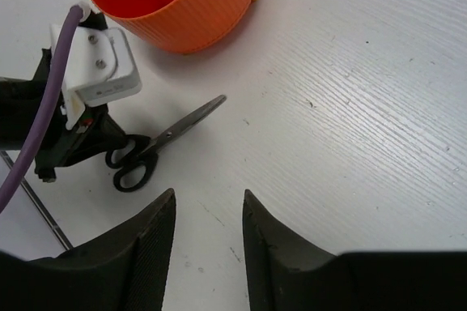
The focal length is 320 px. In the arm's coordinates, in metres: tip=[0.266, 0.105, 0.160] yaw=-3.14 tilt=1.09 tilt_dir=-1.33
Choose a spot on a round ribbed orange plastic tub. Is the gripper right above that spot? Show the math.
Round ribbed orange plastic tub: at (181, 6)
Where the gripper would land: (282, 202)
Offset right in the picture ≈ -0.052 m
Offset up in the picture ≈ 0.146 m
Picture right, in the arm's axes = (cos(yaw), sin(yaw)) = (cos(-3.14), sin(-3.14)) = (-1.000, -0.002)
Picture up, in the arm's axes = (-sin(yaw), cos(yaw)) = (0.002, -1.000)
Move = offset right × picture right + offset up × picture up = -0.052 × (-1.000, -0.002) + 0.146 × (0.002, -1.000) = (0.052, -0.146) m
Target = tip + move = (0.266, 0.105) + (0.052, -0.146) = (0.318, -0.041) m
Length of the move = √(0.052² + (-0.146)²) = 0.155 m
Lined up (within 0.02 m)? 0.155 ≥ 0.02, so no
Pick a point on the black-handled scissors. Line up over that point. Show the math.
Black-handled scissors: at (143, 156)
Where the gripper would land: (282, 202)
Offset right in the picture ≈ -0.150 m
Offset up in the picture ≈ 0.049 m
Picture right, in the arm's axes = (cos(yaw), sin(yaw)) = (cos(-3.14), sin(-3.14)) = (-1.000, -0.002)
Picture up, in the arm's axes = (-sin(yaw), cos(yaw)) = (0.002, -1.000)
Move = offset right × picture right + offset up × picture up = -0.150 × (-1.000, -0.002) + 0.049 × (0.002, -1.000) = (0.150, -0.049) m
Target = tip + move = (0.266, 0.105) + (0.150, -0.049) = (0.416, 0.056) m
Length of the move = √(0.150² + (-0.049)²) = 0.158 m
Lined up to begin with (within 0.02 m)? 0.158 ≥ 0.02, so no
